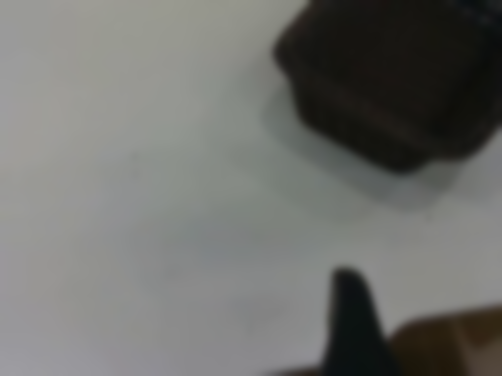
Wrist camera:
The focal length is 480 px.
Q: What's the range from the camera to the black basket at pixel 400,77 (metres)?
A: around 0.506 m
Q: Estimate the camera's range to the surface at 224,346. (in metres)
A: around 0.407 m
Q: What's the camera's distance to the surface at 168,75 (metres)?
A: around 0.539 m
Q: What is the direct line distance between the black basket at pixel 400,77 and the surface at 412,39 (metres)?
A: around 0.056 m
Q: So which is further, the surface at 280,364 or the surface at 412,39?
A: the surface at 412,39
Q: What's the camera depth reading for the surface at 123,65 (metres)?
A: around 0.547 m
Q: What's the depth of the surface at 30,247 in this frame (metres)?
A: around 0.452 m
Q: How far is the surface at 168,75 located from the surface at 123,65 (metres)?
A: around 0.054 m
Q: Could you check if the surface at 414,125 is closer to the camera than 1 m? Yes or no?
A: yes
